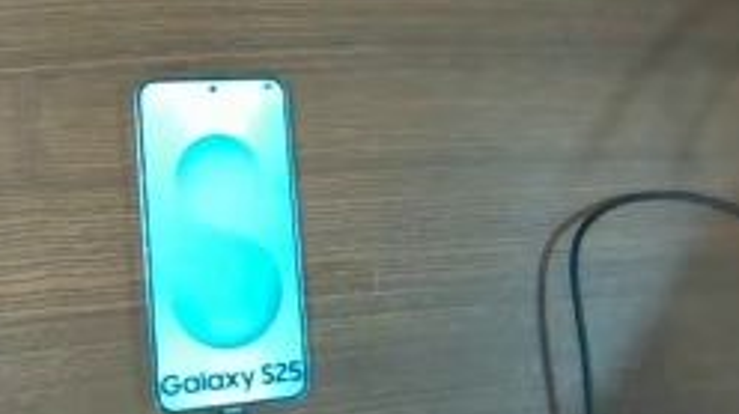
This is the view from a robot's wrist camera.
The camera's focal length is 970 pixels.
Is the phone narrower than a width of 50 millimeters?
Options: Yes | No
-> No
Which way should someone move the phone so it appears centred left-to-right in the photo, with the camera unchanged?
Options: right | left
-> right
